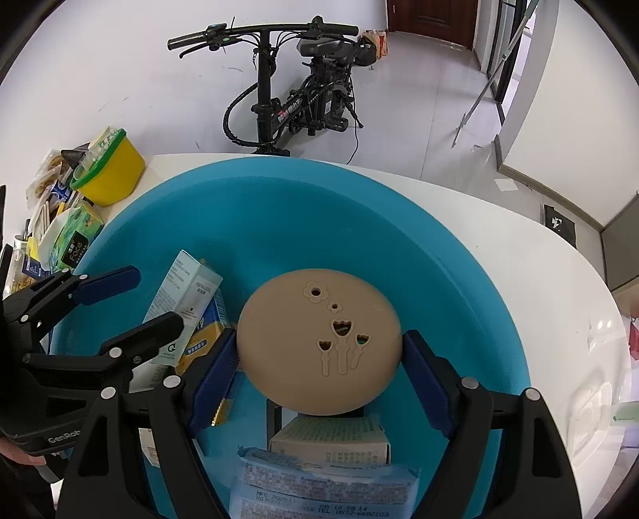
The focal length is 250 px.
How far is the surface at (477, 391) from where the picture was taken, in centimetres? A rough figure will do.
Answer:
Around 6cm.
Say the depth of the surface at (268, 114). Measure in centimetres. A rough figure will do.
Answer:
Approximately 63cm.
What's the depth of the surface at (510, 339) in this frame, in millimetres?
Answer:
That's 82mm.
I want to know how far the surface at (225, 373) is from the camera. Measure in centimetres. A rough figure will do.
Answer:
Its depth is about 9cm.
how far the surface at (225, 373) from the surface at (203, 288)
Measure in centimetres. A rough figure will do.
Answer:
Estimated: 9cm.
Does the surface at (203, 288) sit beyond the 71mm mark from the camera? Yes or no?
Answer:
yes
